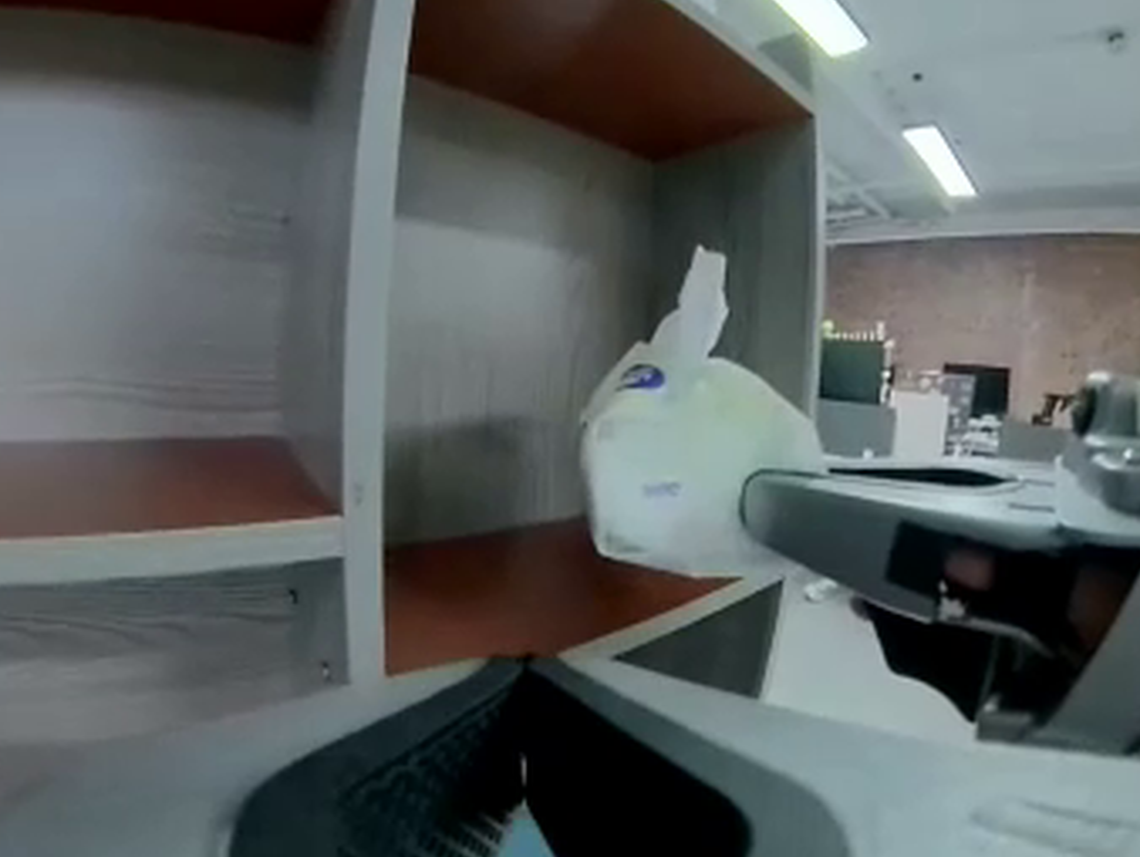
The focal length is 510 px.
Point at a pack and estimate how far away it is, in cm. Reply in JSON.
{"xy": [682, 470], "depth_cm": 18.1}
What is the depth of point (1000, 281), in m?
3.228
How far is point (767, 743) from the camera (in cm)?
6.0
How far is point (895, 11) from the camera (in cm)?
172.0
